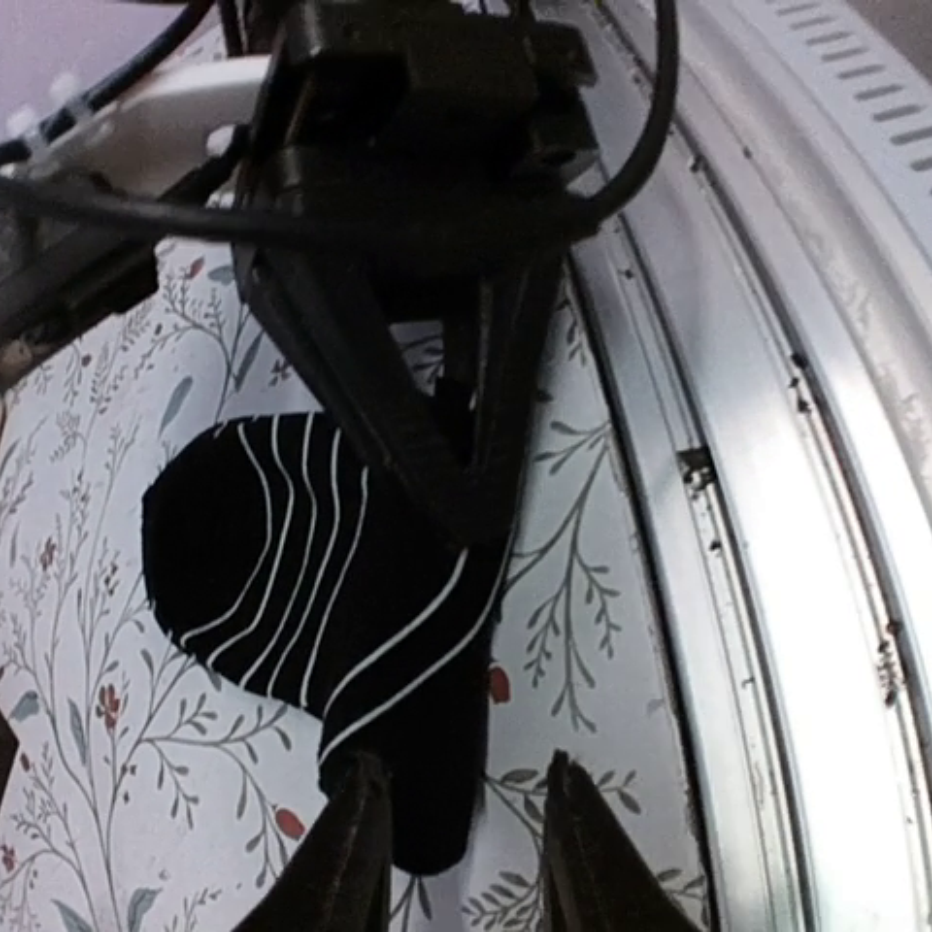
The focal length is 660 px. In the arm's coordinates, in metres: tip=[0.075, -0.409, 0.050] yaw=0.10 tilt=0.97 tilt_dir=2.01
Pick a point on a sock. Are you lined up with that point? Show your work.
Sock: at (296, 571)
Going straight down, the gripper lands at: (554, 780)
Error right in the picture ≈ -0.071 m
Error up in the picture ≈ 0.054 m
Picture right, in the arm's axes = (cos(yaw), sin(yaw)) = (cos(0.10), sin(0.10)) = (0.995, 0.100)
Picture up, in the arm's axes = (-sin(yaw), cos(yaw)) = (-0.100, 0.995)
Move = error right · picture right + error up · picture up = -0.071 · (0.995, 0.100) + 0.054 · (-0.100, 0.995) = (-0.076, 0.047) m
New position = tip + move = (0.075, -0.409) + (-0.076, 0.047) = (-0.001, -0.362) m
Length of the move = √((-0.076)² + 0.047²) = 0.089 m
Lined up (within 0.02 m)? 0.089 ≥ 0.02, so no
